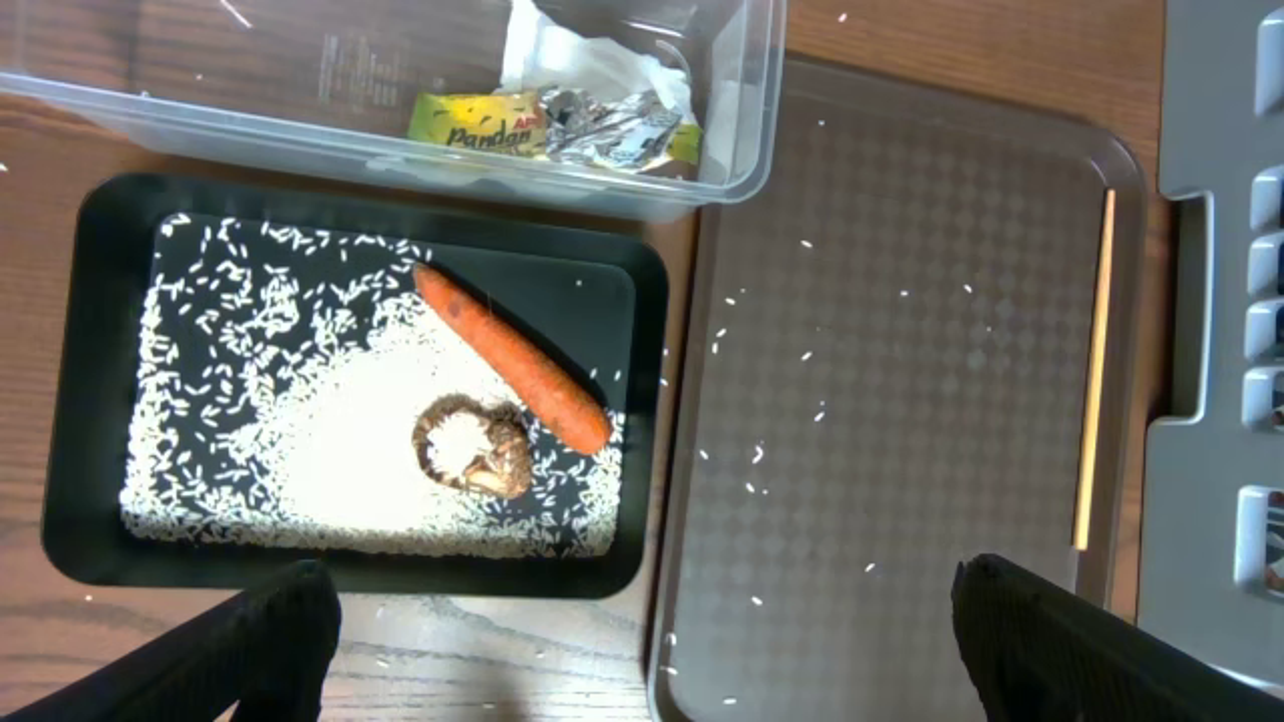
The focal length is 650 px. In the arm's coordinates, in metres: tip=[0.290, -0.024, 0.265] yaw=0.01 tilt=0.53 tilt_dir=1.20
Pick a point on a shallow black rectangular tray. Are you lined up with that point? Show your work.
Shallow black rectangular tray: at (101, 554)
Spot straight below the gripper: (541, 435)
Error right in the image ≈ -0.214 m
Error up in the image ≈ -0.057 m
Image right, in the arm's axes = (cos(yaw), sin(yaw)) = (cos(0.01), sin(0.01)) = (1.000, 0.010)
Image up, in the arm's axes = (-sin(yaw), cos(yaw)) = (-0.010, 1.000)
Move = error right * image right + error up * image up = -0.214 * (1.000, 0.010) + (-0.057) * (-0.010, 1.000) = (-0.213, -0.059) m
New position = tip + move = (0.290, -0.024) + (-0.213, -0.059) = (0.077, -0.083) m
Length of the move = sqrt((-0.213)^2 + (-0.059)^2) = 0.221 m
Lined up (within 0.02 m)? 0.221 >= 0.02, so no
